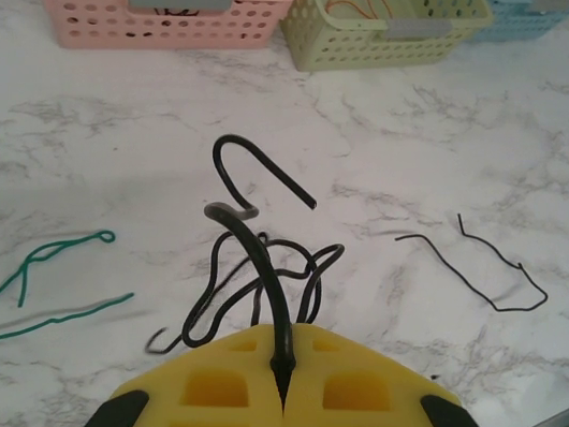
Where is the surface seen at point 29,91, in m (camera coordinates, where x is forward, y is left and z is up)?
(0.341, 0.210, 0.100)

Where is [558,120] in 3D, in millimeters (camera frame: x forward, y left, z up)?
(556, -364, 123)

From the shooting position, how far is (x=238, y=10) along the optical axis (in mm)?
362

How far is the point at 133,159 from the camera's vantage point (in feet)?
1.15

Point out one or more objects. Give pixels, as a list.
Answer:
- black cable (264, 268)

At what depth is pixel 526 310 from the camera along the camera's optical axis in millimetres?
391

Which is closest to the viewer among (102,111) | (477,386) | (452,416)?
(452,416)

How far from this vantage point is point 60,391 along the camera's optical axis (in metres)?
0.28

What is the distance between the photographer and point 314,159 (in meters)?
0.41

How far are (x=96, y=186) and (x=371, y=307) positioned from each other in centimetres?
25.7

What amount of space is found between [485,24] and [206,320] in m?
0.40

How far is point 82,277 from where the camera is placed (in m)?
0.31

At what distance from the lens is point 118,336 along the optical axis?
0.30 m

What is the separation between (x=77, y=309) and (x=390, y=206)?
11.51 inches

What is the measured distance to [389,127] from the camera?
45.5 centimetres

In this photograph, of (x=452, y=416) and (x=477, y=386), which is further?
(x=477, y=386)

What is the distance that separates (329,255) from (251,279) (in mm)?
75

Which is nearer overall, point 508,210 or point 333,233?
point 333,233
